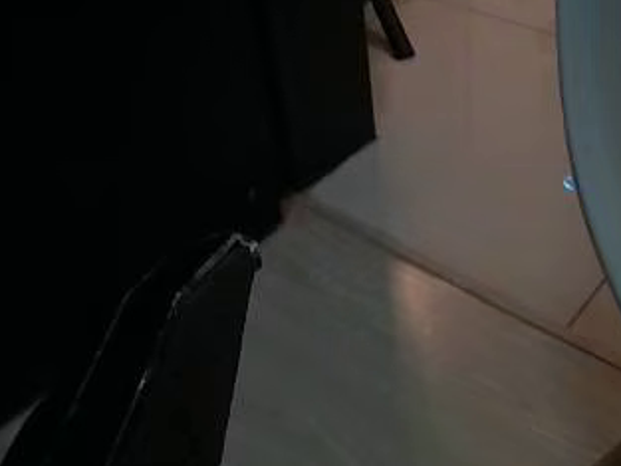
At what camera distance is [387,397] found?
2.451ft

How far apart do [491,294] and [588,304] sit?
0.323 ft

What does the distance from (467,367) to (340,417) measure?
0.414 feet

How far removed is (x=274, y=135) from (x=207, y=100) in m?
0.109

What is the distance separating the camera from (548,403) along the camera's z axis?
0.709 meters

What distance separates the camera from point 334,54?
0.912 m

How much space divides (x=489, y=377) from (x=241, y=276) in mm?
674

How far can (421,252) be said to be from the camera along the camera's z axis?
871 millimetres

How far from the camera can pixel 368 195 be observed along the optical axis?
952 mm

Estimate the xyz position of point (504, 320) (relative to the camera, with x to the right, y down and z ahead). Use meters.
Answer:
(0.192, 0.087, 0.790)

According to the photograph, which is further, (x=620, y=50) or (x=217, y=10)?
(x=217, y=10)

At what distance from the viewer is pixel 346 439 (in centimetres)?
72.1

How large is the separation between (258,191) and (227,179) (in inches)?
1.95

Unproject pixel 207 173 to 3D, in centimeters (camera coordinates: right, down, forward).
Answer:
(-10.4, -6.2, 85.5)

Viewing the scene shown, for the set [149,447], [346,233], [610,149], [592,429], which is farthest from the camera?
[346,233]

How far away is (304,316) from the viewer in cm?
84.2

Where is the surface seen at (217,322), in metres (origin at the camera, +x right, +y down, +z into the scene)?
(-0.010, 0.010, 0.095)

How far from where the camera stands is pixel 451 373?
0.754 meters

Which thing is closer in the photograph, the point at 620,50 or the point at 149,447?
the point at 149,447

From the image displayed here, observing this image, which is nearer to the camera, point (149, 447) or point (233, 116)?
point (149, 447)

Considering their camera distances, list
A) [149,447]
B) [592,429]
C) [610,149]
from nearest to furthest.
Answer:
[149,447], [610,149], [592,429]

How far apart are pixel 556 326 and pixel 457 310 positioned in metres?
0.100

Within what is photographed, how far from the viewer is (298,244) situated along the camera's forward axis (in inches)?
36.17
